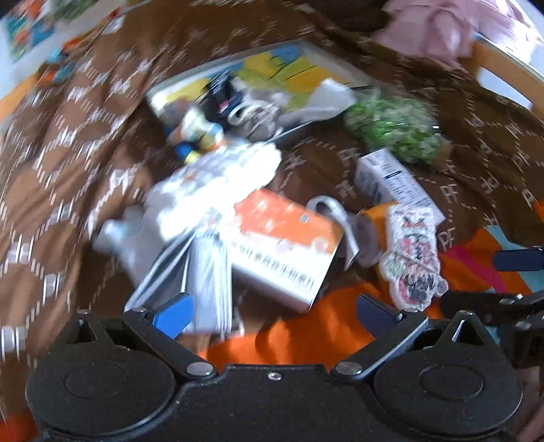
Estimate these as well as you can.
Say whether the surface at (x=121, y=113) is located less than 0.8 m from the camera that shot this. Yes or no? Yes
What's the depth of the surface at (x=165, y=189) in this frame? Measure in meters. 0.207 m from the camera.
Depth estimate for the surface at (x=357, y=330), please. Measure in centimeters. I'd say 21.0 cm.
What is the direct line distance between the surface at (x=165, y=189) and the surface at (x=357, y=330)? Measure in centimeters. Around 21.3 cm.
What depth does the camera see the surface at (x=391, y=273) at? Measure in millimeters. I'd estimate 204 mm.
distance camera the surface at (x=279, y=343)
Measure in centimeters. The surface at (x=279, y=343) sits about 20.6 cm away.
